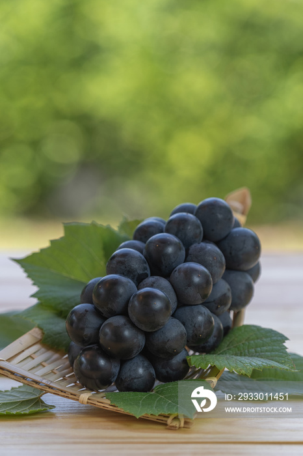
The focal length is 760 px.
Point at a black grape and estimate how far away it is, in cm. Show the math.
Location: (95, 368)
Edges: (77, 356), (114, 380)
Apparent size = √((114 - 77)² + (380 - 356)²) = 44 px
Physical size ≈ 2.4 cm
Distance from the camera = focal length × physical size / apparent size = 760 × 2.4 / 44 = 41.5 cm
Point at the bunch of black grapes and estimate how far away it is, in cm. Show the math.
Location: (164, 298)
Edges: (79, 382), (239, 223)
Apparent size = √((239 - 79)² + (382 - 223)²) = 226 px
Physical size ≈ 12.9 cm
Distance from the camera = focal length × physical size / apparent size = 760 × 12.9 / 226 = 43.4 cm
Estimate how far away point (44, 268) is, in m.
0.514
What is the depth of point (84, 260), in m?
0.516
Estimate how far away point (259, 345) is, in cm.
45.0
